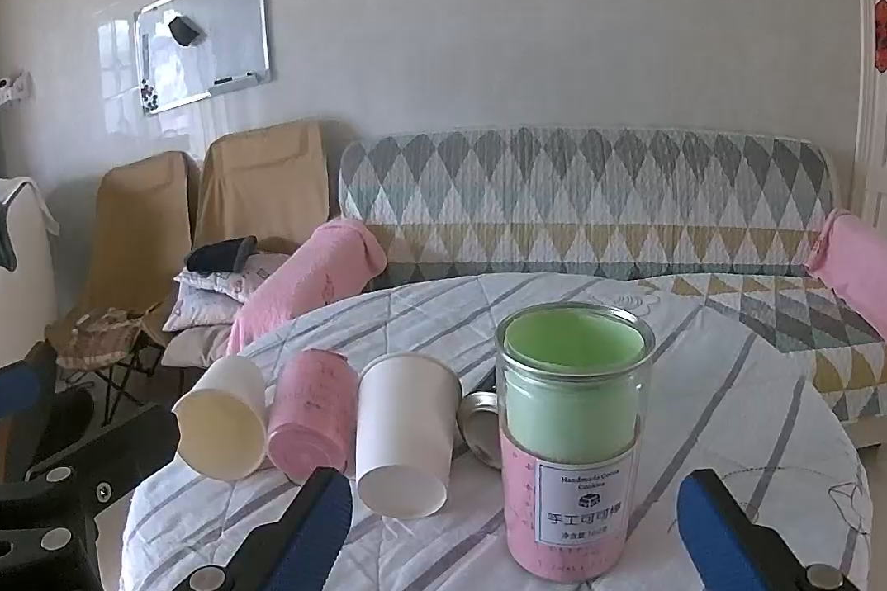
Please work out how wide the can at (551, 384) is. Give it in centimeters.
6.2
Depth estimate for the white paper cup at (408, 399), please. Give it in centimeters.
29.6
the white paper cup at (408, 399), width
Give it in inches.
2.3
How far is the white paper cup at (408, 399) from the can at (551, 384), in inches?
5.0
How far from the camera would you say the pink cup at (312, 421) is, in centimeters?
29.8
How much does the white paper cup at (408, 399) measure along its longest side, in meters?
0.102
